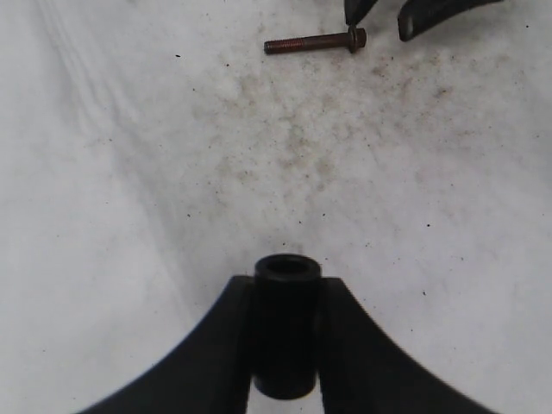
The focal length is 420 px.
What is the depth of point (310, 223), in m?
0.283
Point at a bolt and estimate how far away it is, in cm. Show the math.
Location: (354, 39)
Edge pixels: (271, 40), (366, 39)
Span in the image = sqrt((366 - 271)**2 + (40 - 39)**2) = 95 px
True span ~ 7.1 cm
Distance from the camera = focal length * true span / span in the image = 420 * 7.1 / 95 = 31.4 cm
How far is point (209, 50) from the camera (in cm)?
30.7
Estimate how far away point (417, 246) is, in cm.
29.1
